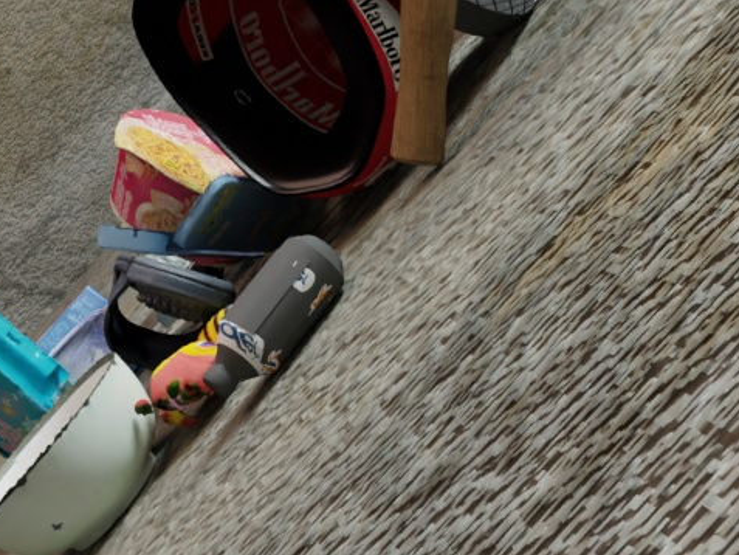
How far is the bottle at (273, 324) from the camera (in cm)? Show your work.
Edges: (331, 246), (211, 388)
True size across the view ≈ 11.3 cm
Size in pixels = √((331 − 211)² + (388 − 246)²) = 186 px
Focal length ≈ 1420 px
Depth = focal length × true size / size in pixels = 1420 × 11.3 / 186 = 86.3 cm
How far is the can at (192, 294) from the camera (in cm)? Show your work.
Edges: (151, 265), (233, 297)
True size across the view ≈ 8.1 cm
Size in pixels = √((233 − 151)² + (297 − 265)²) = 88 px
Depth = focal length × true size / size in pixels = 1420 × 8.1 / 88 = 130.7 cm
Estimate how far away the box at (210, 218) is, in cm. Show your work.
Edges: (99, 228), (299, 226)
True size across the view ≈ 15.3 cm
Size in pixels = √((299 − 99)² + (228 − 226)²) = 200 px
Depth = focal length × true size / size in pixels = 1420 × 15.3 / 200 = 108.6 cm
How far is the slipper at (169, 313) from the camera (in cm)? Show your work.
Edges: (108, 300), (233, 300)
True size across the view ≈ 9.6 cm
Size in pixels = 233 − 108 = 125 px
Depth = focal length × true size / size in pixels = 1420 × 9.6 / 125 = 109.1 cm
